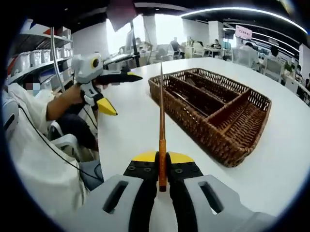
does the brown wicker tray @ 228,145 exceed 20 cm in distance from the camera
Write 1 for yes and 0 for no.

0

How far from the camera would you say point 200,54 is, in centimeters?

Point 200,54 sits 309.4 cm from the camera.

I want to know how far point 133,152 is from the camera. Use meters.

Point 133,152 is at a depth of 0.178 m.

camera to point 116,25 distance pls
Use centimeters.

The depth of point 116,25 is 73.2 cm.

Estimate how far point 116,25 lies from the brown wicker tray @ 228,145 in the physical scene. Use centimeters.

Point 116,25 lies at a distance from the brown wicker tray @ 228,145 of about 123.6 cm.

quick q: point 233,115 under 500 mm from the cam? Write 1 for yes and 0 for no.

1

